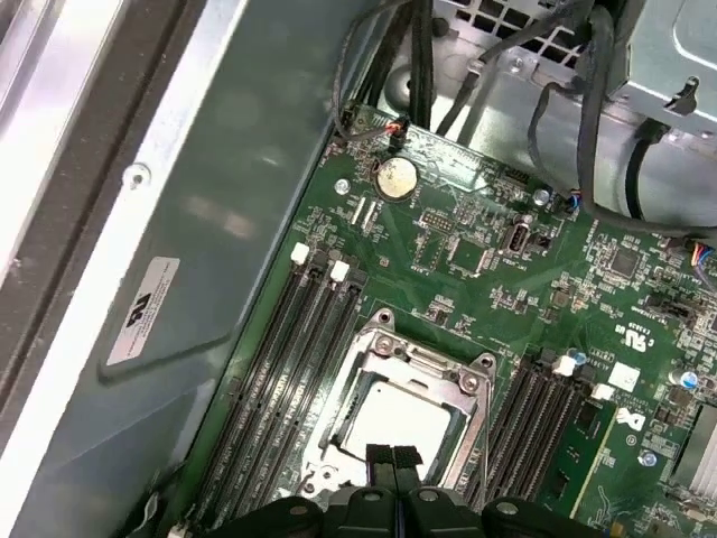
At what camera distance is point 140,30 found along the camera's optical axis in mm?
77

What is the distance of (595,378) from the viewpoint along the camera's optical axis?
0.221 m

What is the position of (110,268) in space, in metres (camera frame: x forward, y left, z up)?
(0.078, 0.043, 0.001)

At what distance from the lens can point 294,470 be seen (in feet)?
0.730

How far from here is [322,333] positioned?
0.221m

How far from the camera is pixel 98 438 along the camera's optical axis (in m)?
0.123

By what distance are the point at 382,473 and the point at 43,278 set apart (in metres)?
0.099

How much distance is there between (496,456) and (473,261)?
0.097 meters

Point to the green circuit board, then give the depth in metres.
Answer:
(471, 257), 0.224 metres

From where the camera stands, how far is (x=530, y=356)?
219 millimetres

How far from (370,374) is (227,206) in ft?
0.375

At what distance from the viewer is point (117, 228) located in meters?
0.078

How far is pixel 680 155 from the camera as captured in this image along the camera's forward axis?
236 millimetres

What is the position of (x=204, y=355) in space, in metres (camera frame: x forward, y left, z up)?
(0.187, 0.064, -0.034)

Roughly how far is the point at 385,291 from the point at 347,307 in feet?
0.069

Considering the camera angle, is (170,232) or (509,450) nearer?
(170,232)

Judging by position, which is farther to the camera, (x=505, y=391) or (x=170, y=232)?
(x=505, y=391)

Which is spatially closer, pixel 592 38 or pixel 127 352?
pixel 127 352
